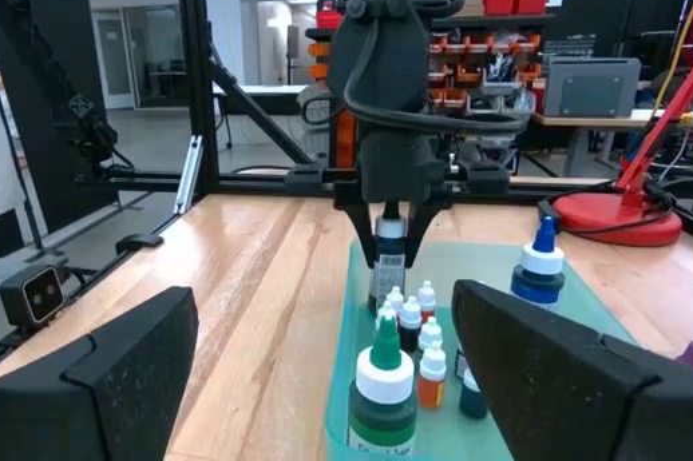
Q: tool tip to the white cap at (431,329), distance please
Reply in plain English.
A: Estimated at 24.2 cm.
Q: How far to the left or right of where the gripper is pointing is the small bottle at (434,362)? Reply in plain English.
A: Around 9.1 cm to the right.
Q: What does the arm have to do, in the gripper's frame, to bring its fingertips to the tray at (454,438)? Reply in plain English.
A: 10.0 cm to the right, 17.4 cm down and 11.7 cm forward.
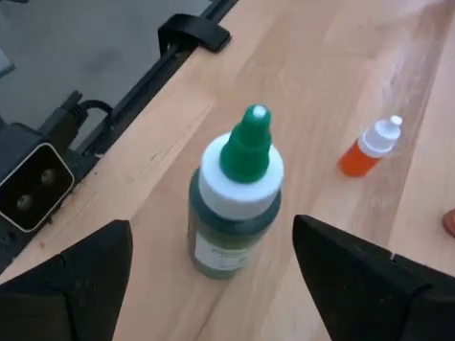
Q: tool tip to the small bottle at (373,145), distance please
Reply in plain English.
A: Estimated at 12.9 cm.
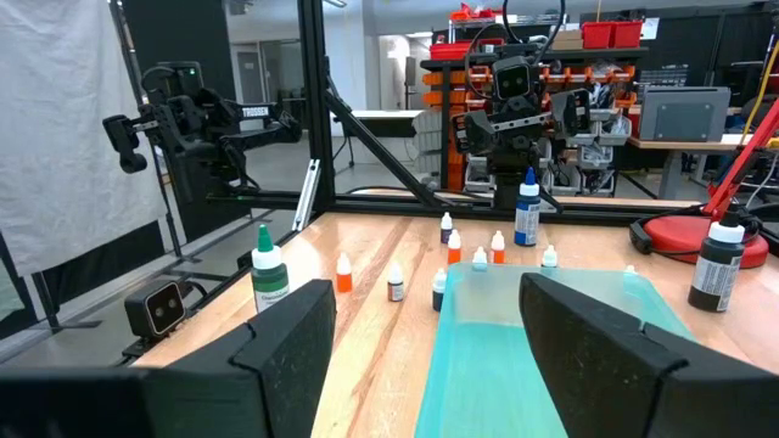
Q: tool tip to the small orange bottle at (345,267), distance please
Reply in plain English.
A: Estimated at 38.5 cm.
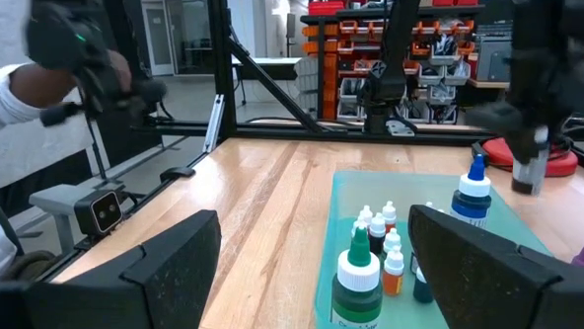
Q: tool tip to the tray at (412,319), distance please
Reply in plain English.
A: Estimated at 23.1 cm.
